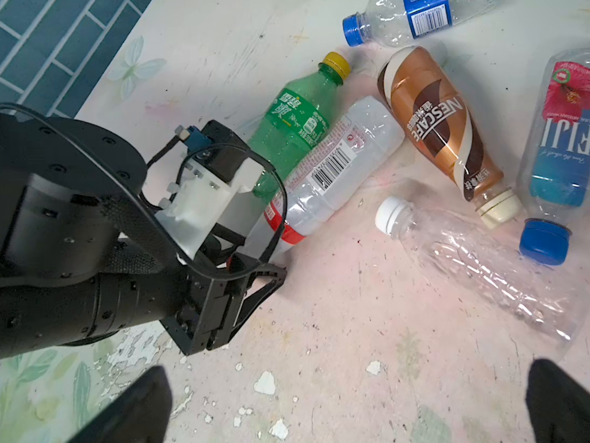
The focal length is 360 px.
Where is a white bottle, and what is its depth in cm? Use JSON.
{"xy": [419, 4], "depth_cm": 36.1}
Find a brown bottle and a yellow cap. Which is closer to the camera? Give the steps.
Brown bottle: pixel (426, 102), depth: about 30.8 cm
Yellow cap: pixel (333, 60), depth: about 38.0 cm
Depths: 30.8 < 38.0
Answer: brown bottle
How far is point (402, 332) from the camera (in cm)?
30.2
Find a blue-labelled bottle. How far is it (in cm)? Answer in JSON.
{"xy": [565, 158], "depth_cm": 26.1}
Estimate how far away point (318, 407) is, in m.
0.302
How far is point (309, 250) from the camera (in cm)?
35.6
